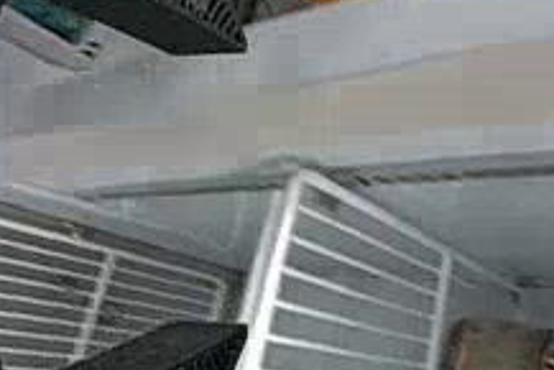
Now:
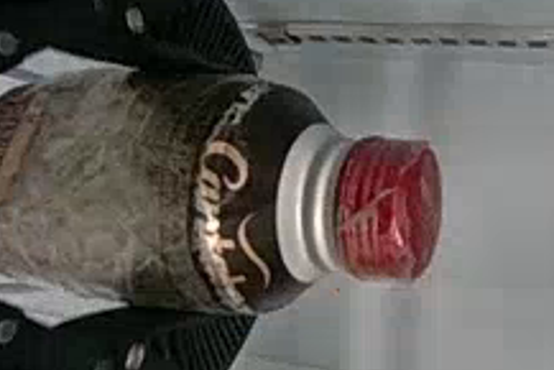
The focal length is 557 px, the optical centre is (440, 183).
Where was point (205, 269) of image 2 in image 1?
out of view
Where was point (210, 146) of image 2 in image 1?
[544, 359]
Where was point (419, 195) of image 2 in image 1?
out of view
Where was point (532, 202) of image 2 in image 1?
out of view
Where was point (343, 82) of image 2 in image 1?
out of view
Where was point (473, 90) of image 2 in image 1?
out of view
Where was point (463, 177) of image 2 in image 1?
out of view
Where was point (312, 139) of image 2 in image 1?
out of view
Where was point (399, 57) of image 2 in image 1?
out of view
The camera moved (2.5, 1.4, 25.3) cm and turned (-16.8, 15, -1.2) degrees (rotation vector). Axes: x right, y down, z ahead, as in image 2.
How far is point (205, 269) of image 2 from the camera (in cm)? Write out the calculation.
Same point in image 1: out of view, so can't triangulate
Depth by eye ≈ 14.2 cm
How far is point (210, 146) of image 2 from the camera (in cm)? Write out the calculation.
Same point in image 1: (544, 359)
Lens distortion: small
With the camera's turn undone = (544, 359) rotated by (16.8, -15, 1.2) degrees = (393, 189)
Parallax in x = 393 - 210 = 183 px
Pixels from centre = 393 - 440 = -47 px
Depth = (focal length · move right - pixels from centre · move ahead) / parallax = (557 · 2.5 - (-47) · 25.3) / 183 = (1392.5 - (-1189.1)) / 183 = 2581.6 / 183 = 14.1 cm
